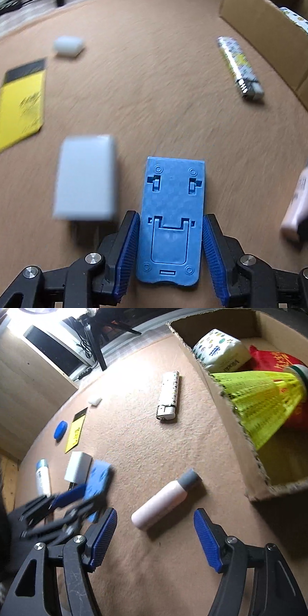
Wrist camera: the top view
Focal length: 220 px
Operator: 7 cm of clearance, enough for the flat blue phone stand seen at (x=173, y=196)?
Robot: yes
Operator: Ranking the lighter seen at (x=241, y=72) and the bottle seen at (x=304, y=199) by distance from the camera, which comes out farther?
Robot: the lighter
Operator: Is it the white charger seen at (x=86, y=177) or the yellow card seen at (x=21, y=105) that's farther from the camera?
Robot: the yellow card
